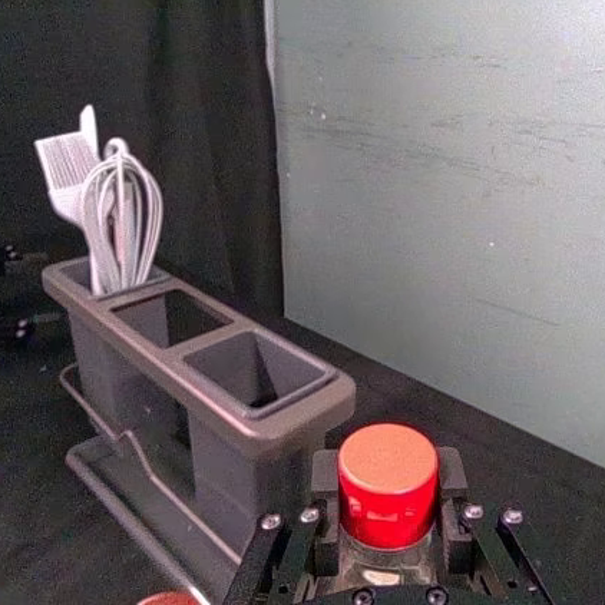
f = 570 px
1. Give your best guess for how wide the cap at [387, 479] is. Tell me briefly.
The cap at [387, 479] is roughly 2.5 cm across.
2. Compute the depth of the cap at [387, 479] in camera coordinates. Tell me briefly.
Relative to the camera, the cap at [387, 479] sits at a depth of 13.7 cm.
